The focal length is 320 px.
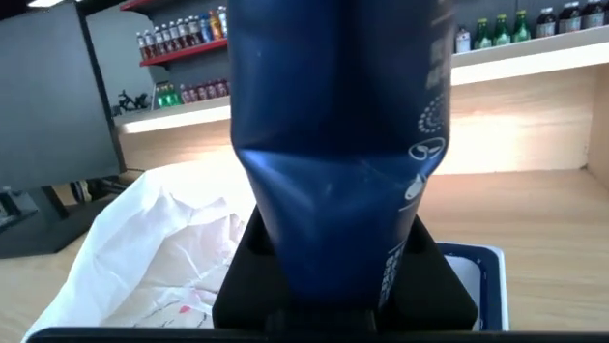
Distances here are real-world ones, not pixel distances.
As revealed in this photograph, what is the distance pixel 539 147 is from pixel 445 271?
0.471 meters

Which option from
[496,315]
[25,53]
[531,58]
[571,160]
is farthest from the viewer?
[25,53]

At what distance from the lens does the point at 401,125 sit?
2.02 inches

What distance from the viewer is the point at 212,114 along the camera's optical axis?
504 mm

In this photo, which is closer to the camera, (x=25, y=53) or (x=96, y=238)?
(x=96, y=238)

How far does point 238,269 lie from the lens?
0.076m

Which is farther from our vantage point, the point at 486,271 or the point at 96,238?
the point at 96,238

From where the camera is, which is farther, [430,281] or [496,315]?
[496,315]

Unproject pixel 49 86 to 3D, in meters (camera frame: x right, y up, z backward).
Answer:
(-0.447, 0.150, -0.549)

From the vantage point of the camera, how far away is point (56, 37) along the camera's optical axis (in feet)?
1.651

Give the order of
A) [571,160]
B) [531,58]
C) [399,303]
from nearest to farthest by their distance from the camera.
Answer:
[399,303]
[531,58]
[571,160]

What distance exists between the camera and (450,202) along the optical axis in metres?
0.429

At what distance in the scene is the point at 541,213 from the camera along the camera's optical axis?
366 millimetres

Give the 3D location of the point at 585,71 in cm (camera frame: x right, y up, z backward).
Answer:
(34.1, 12.1, -38.2)

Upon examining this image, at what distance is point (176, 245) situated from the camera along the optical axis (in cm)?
44.8

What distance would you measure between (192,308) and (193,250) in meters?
0.106

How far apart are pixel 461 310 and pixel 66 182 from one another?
0.708 metres

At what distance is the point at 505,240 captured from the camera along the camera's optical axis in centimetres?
34.2

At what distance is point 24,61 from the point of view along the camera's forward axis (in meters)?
0.531

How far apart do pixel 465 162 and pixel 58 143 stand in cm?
70.3

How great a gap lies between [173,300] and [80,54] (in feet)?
1.416

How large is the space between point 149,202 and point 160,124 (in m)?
0.185

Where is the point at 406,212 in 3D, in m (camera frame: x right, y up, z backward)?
(0.019, -0.007, -0.058)
